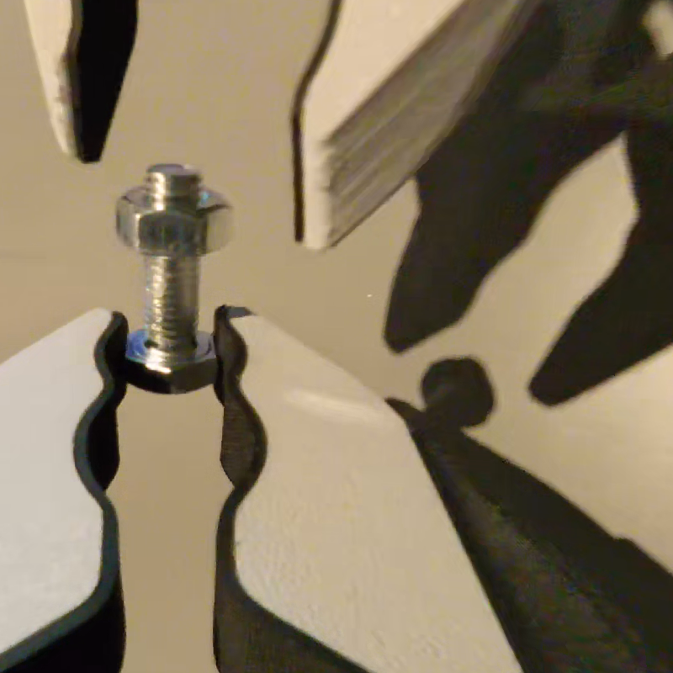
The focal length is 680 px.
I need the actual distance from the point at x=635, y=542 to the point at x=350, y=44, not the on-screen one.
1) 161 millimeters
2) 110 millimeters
2
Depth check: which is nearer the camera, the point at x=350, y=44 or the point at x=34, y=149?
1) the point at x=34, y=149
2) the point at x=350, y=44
2
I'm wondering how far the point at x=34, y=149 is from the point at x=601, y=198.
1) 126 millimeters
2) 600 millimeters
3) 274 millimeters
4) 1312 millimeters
3
